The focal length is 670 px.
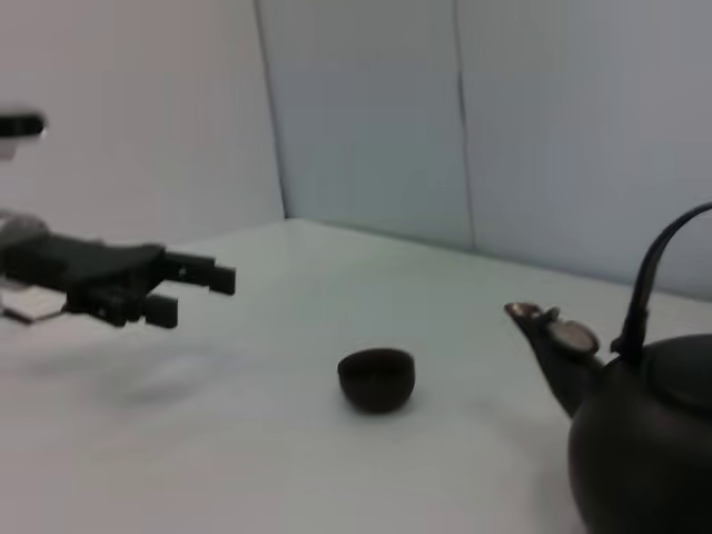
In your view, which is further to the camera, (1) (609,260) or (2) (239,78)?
(2) (239,78)

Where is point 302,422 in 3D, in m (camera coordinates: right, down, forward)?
(-0.040, 0.100, 0.440)

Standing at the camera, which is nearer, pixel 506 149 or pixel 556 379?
pixel 556 379

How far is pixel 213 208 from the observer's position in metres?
0.98

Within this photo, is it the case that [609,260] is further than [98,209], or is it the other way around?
[98,209]

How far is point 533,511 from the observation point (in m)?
0.33

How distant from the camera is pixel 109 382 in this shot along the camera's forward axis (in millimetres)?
533

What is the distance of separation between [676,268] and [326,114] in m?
0.50

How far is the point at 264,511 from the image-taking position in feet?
1.16

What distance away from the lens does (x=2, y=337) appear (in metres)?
0.66

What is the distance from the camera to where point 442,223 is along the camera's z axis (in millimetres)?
808

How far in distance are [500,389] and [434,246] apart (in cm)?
39.0

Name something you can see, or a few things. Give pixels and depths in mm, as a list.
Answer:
- cup (375, 377): 452 mm

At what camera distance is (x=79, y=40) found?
32.54 inches

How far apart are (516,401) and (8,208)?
0.66m

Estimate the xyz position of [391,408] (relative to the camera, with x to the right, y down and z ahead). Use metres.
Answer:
(0.018, 0.089, 0.429)

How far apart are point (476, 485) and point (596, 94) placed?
0.40m

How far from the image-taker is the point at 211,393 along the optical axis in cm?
49.5
